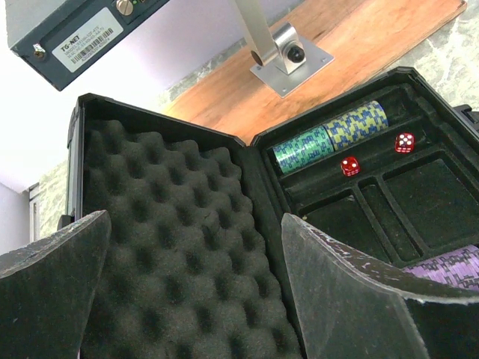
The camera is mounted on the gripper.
- the black case seen at (467, 187) approach depth from the jaw tips (millimeters): 128
- the red die seen at (403, 147) separation from fingertips (millimeters): 327
- the black case seen at (467, 187) horizontal side vs hand: right
